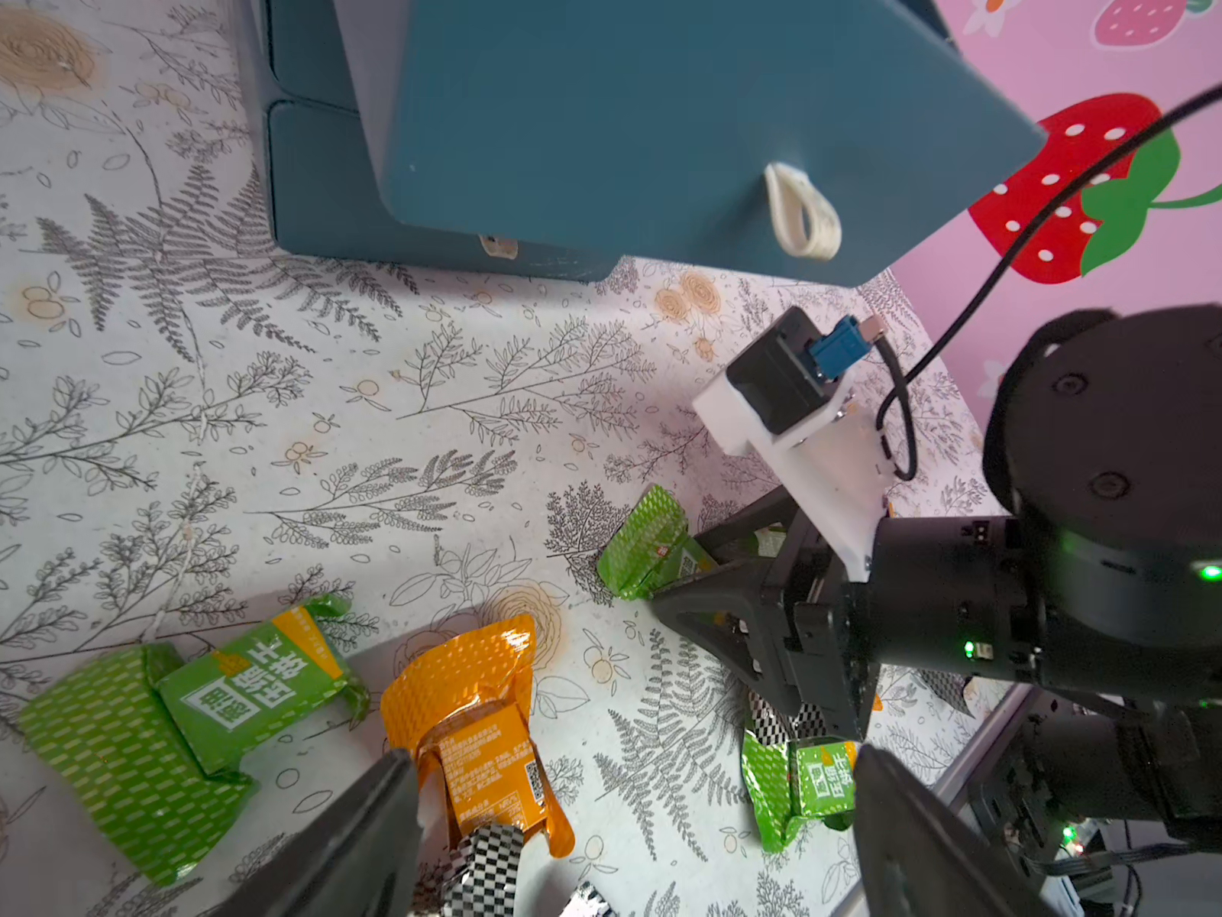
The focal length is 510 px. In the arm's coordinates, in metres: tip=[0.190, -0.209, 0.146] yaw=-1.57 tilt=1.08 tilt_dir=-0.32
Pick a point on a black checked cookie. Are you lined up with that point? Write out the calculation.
Black checked cookie: at (486, 865)
Where the gripper would land, going straight down: (481, 779)
Gap right in the image ≈ 0.004 m
Gap up in the image ≈ -0.023 m
Image right, in the arm's axes = (cos(yaw), sin(yaw)) = (cos(-1.57), sin(-1.57)) = (0.001, -1.000)
Image up, in the arm's axes = (-sin(yaw), cos(yaw)) = (1.000, 0.001)
Move = gap right × image right + gap up × image up = 0.004 × (0.001, -1.000) + (-0.023) × (1.000, 0.001) = (-0.023, -0.004) m
New position = tip + move = (0.190, -0.209) + (-0.023, -0.004) = (0.167, -0.213) m
Length of the move = √((-0.023)² + (-0.004)²) = 0.023 m
Lined up (within 0.02 m)? 0.023 ≥ 0.02, so no
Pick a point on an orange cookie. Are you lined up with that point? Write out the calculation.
Orange cookie: at (478, 716)
Where the gripper would land, going straight down: (481, 779)
Gap right in the image ≈ -0.003 m
Gap up in the image ≈ 0.020 m
Image right, in the arm's axes = (cos(yaw), sin(yaw)) = (cos(-1.57), sin(-1.57)) = (0.001, -1.000)
Image up, in the arm's axes = (-sin(yaw), cos(yaw)) = (1.000, 0.001)
Move = gap right × image right + gap up × image up = -0.003 × (0.001, -1.000) + 0.020 × (1.000, 0.001) = (0.020, 0.003) m
New position = tip + move = (0.190, -0.209) + (0.020, 0.003) = (0.210, -0.206) m
Length of the move = √(0.020² + 0.003²) = 0.02022 m
Lined up (within 0.02 m)? 0.02022 ≥ 0.02, so no
